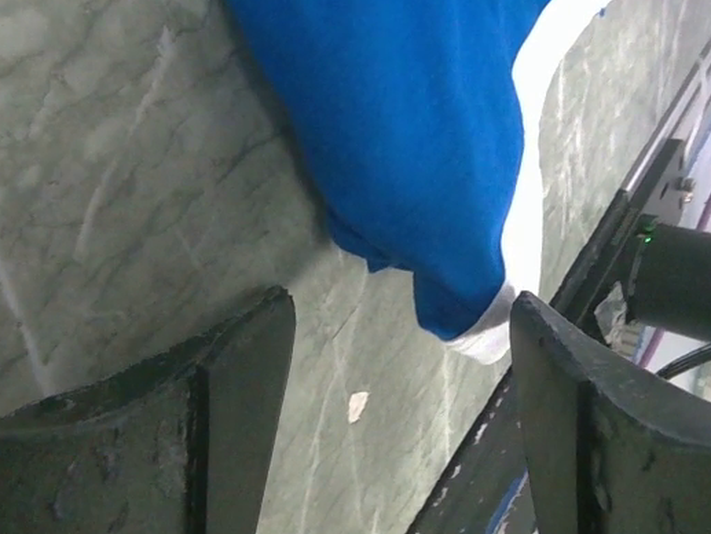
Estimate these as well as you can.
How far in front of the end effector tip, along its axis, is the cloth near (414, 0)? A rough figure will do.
Approx. 37 mm
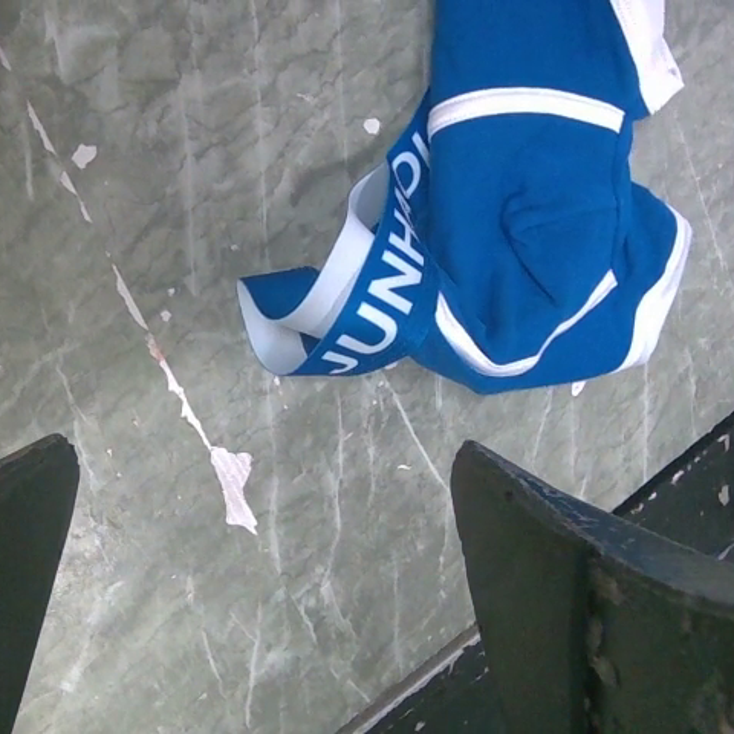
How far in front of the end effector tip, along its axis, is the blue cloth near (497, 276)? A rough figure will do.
Approx. 113 mm
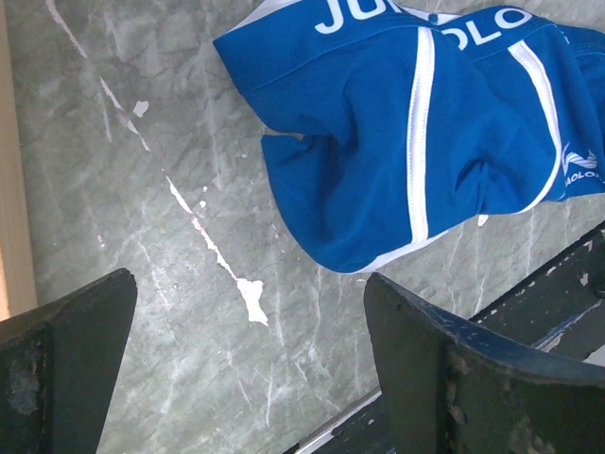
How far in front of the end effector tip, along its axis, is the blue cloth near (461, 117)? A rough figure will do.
Approx. 99 mm
